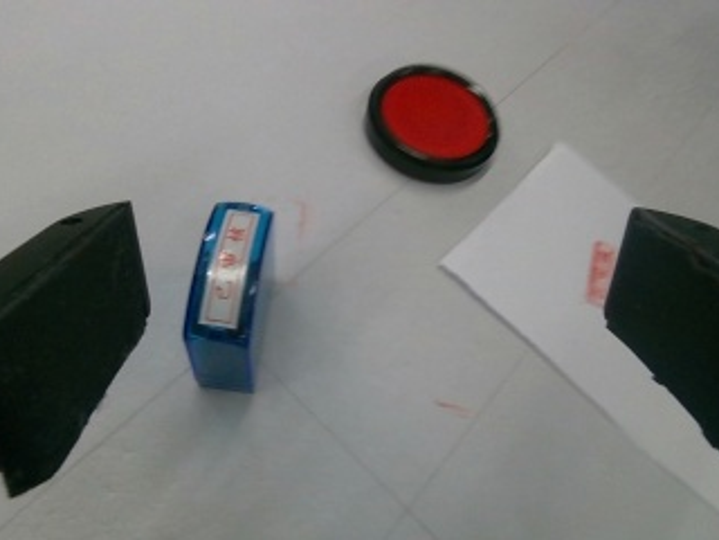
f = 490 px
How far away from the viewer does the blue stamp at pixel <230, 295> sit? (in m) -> ~0.137 m
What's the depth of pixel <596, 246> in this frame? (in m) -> ~0.243 m
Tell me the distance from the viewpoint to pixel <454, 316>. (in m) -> ~0.211 m
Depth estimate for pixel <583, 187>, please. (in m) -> ~0.259 m
